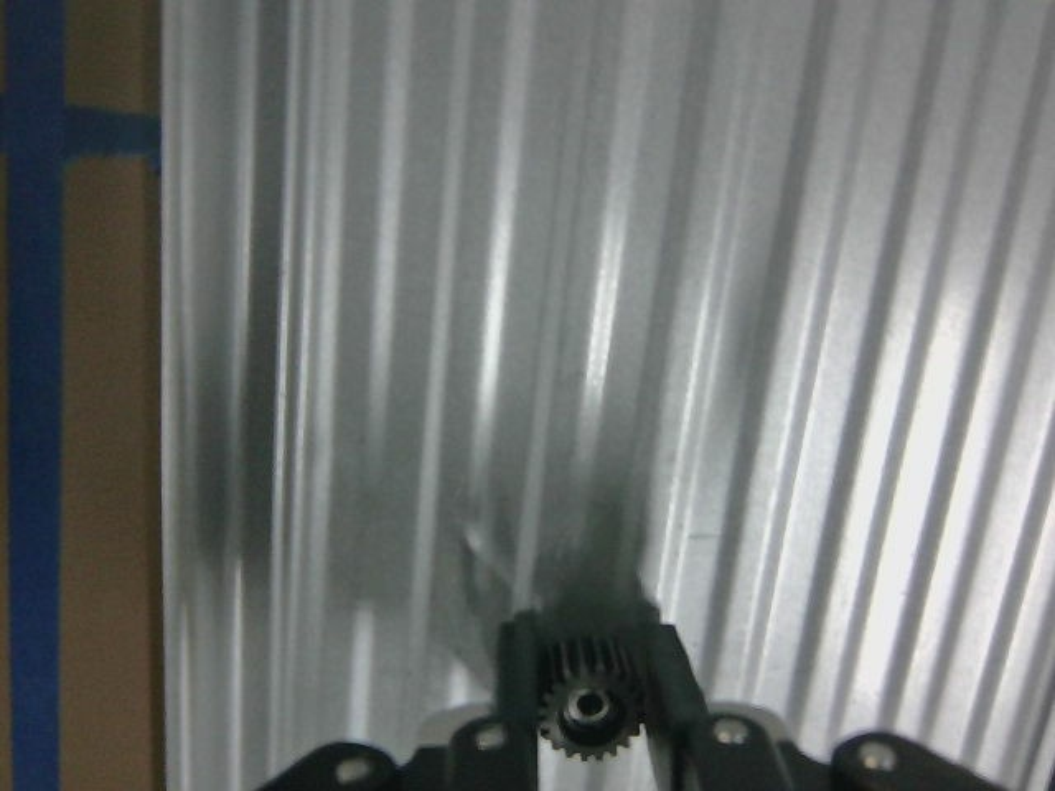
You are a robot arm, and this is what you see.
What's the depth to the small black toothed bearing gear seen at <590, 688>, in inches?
It's roughly 5.4in from the lens.
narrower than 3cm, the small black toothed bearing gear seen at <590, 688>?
yes
